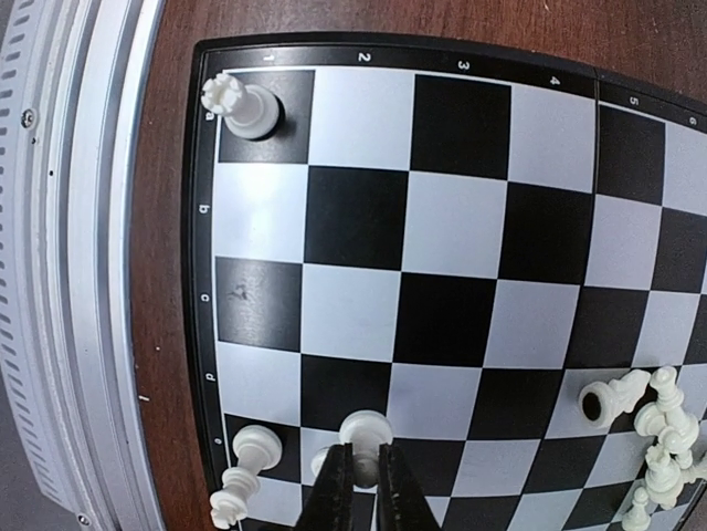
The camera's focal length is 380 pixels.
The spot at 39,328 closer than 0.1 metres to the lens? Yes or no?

no

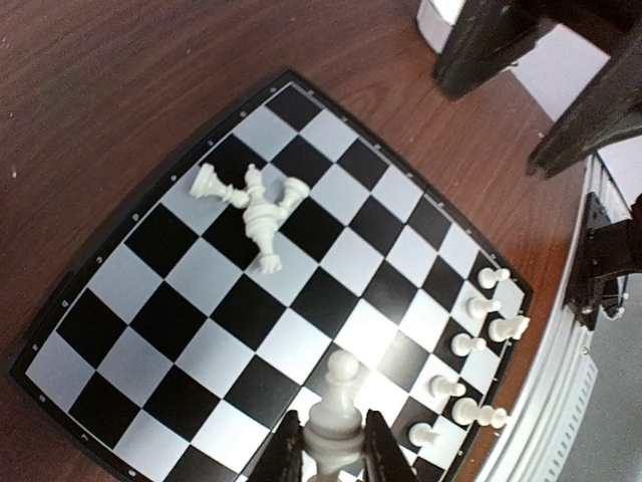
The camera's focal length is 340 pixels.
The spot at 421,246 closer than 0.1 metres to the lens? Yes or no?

no

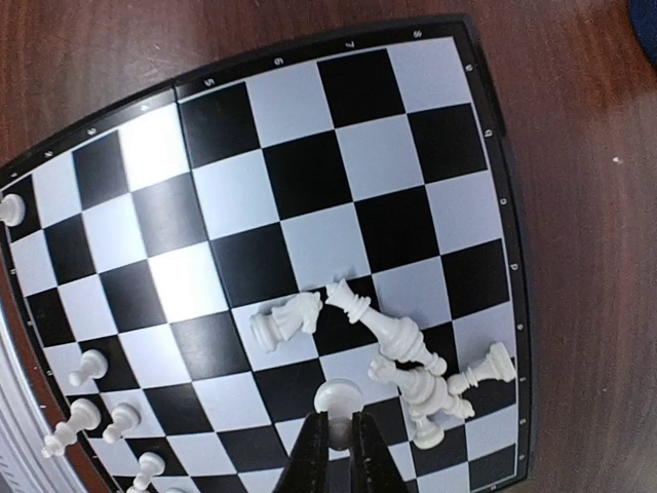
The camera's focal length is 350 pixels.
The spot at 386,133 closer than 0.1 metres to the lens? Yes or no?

no

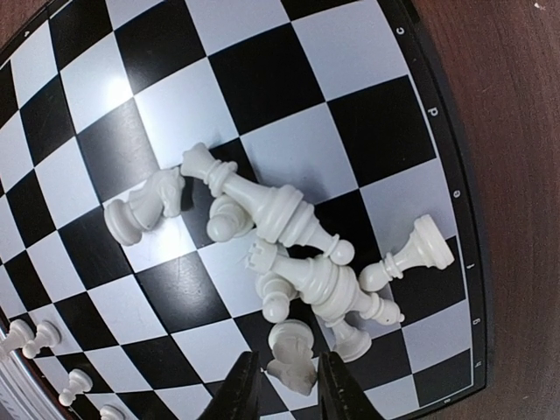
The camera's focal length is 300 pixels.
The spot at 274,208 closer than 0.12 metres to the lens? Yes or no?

yes

